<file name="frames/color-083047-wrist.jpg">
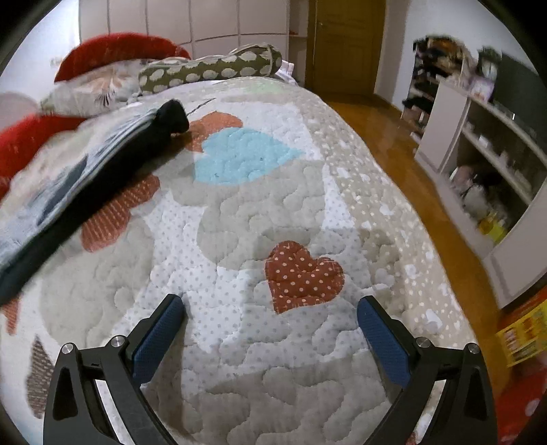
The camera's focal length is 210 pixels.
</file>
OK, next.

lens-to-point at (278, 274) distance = 11 centimetres.
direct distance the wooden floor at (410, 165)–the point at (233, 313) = 158 centimetres.
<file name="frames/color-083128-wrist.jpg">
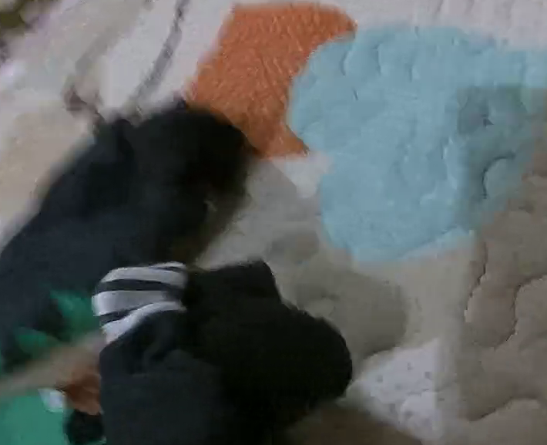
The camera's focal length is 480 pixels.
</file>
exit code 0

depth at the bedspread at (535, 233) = 11 centimetres.
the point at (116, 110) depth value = 25 centimetres.
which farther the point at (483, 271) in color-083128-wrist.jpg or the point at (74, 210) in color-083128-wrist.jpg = The point at (74, 210) in color-083128-wrist.jpg.
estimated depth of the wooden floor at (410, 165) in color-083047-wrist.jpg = 118 centimetres.
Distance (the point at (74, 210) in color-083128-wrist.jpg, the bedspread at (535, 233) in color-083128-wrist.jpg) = 17 centimetres.
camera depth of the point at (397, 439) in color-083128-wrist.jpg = 10 centimetres.
